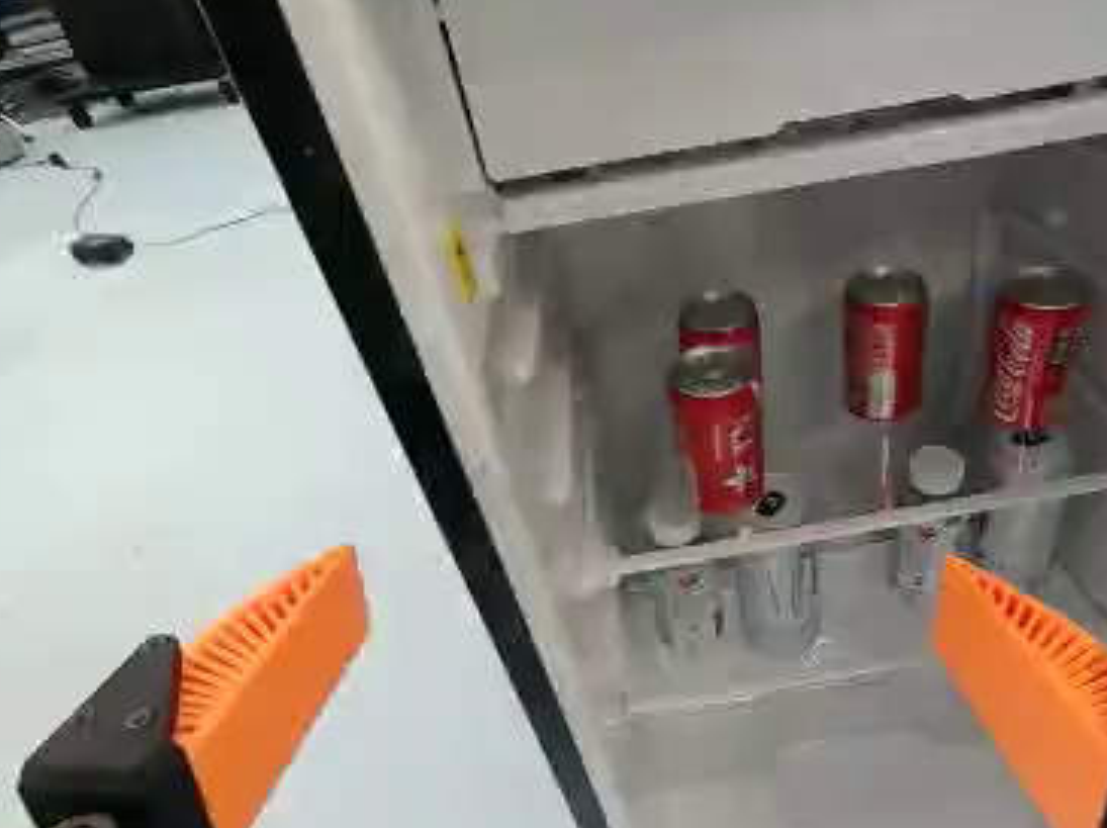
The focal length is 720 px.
Q1. Would you mind estimating how wide the red soda can at 714,392 is?
(A) 2.0 inches (B) 3.1 inches
A1. (A)

Q2. How much length does the red soda can at 714,392 have?
(A) 8.4 inches (B) 5.9 inches (C) 4.2 inches (D) 3.0 inches
A2. (C)

